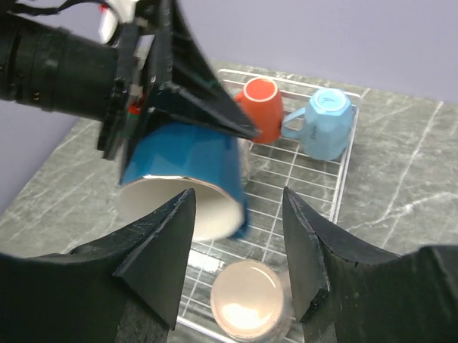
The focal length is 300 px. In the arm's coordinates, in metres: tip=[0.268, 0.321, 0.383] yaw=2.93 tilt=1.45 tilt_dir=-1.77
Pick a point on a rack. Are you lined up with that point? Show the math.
Rack: at (280, 165)
Where the gripper would land, going straight down: (267, 276)
Error right in the picture ≈ 0.019 m
Error up in the picture ≈ 0.246 m
Picture right, in the arm's axes = (cos(yaw), sin(yaw)) = (cos(2.93), sin(2.93)) = (-0.978, 0.210)
Picture up, in the arm's axes = (-sin(yaw), cos(yaw)) = (-0.210, -0.978)
Move = error right × picture right + error up × picture up = 0.019 × (-0.978, 0.210) + 0.246 × (-0.210, -0.978) = (-0.070, -0.237) m
Target = tip + move = (0.268, 0.321) + (-0.070, -0.237) = (0.198, 0.084) m
Distance to move = √((-0.070)² + (-0.237)²) = 0.247 m
Lined up (within 0.02 m)? 0.247 ≥ 0.02, so no
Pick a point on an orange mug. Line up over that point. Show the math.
Orange mug: at (260, 99)
Where the gripper would land, going straight down: (267, 276)
Error right in the picture ≈ -0.005 m
Error up in the picture ≈ 0.282 m
Picture right, in the arm's axes = (cos(yaw), sin(yaw)) = (cos(2.93), sin(2.93)) = (-0.978, 0.210)
Picture up, in the arm's axes = (-sin(yaw), cos(yaw)) = (-0.210, -0.978)
Move = error right × picture right + error up × picture up = -0.005 × (-0.978, 0.210) + 0.282 × (-0.210, -0.978) = (-0.054, -0.277) m
Target = tip + move = (0.268, 0.321) + (-0.054, -0.277) = (0.214, 0.044) m
Distance to move = √((-0.054)² + (-0.277)²) = 0.282 m
Already lined up (within 0.02 m)? 0.282 ≥ 0.02, so no
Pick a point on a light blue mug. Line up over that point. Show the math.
Light blue mug: at (323, 135)
Where the gripper would land, going straight down: (267, 276)
Error right in the picture ≈ 0.092 m
Error up in the picture ≈ 0.226 m
Picture right, in the arm's axes = (cos(yaw), sin(yaw)) = (cos(2.93), sin(2.93)) = (-0.978, 0.210)
Picture up, in the arm's axes = (-sin(yaw), cos(yaw)) = (-0.210, -0.978)
Move = error right × picture right + error up × picture up = 0.092 × (-0.978, 0.210) + 0.226 × (-0.210, -0.978) = (-0.137, -0.202) m
Target = tip + move = (0.268, 0.321) + (-0.137, -0.202) = (0.131, 0.119) m
Distance to move = √((-0.137)² + (-0.202)²) = 0.244 m
Already lined up (within 0.02 m)? 0.244 ≥ 0.02, so no
